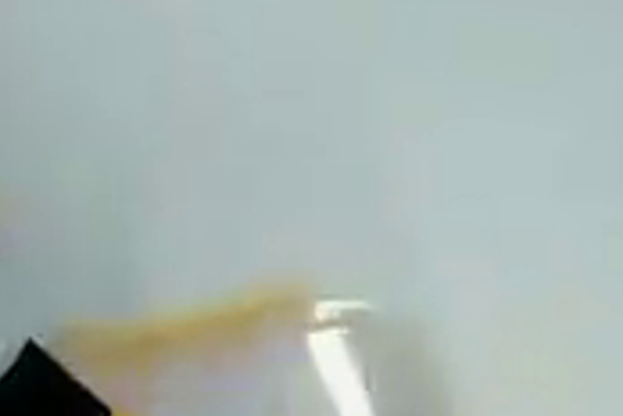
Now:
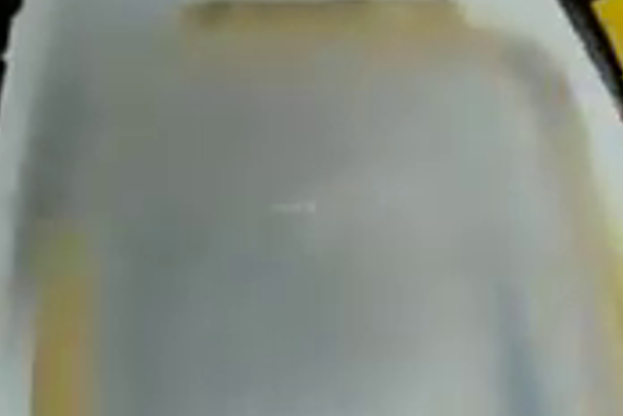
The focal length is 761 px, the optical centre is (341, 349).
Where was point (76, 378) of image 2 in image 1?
out of view
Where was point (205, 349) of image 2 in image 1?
out of view
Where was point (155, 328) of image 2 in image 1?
out of view
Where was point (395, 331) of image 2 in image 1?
out of view
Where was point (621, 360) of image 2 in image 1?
out of view
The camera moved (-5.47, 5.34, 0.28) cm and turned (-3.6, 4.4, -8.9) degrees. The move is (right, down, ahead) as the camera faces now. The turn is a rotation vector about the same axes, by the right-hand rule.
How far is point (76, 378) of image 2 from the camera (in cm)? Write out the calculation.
In image 1: out of view, so can't triangulate
Depth by eye ≈ 20.7 cm
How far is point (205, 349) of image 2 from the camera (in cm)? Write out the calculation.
In image 1: out of view, so can't triangulate
Depth by eye ≈ 21.1 cm
